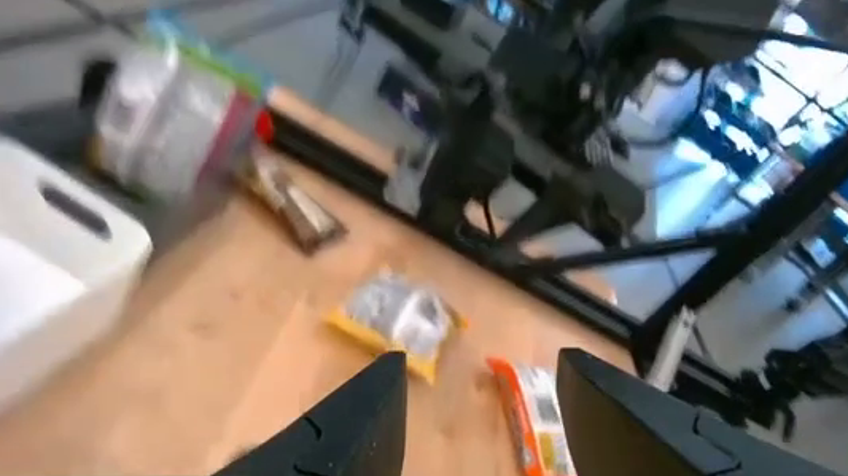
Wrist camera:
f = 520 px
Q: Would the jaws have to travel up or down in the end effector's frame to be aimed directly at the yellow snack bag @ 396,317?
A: It's down.
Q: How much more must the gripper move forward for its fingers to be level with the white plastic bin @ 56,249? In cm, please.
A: The white plastic bin @ 56,249 is 27 cm ahead.
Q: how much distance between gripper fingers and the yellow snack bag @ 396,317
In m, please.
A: The yellow snack bag @ 396,317 is 0.39 m away.
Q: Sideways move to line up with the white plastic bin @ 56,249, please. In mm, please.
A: I'd say 293 mm to the left.
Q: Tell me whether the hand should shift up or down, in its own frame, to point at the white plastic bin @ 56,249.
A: It's down.
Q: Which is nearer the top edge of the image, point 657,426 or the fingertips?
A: The fingertips are nearer the top of the image than point 657,426.
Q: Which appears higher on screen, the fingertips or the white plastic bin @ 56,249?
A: The white plastic bin @ 56,249 is higher in the photo.
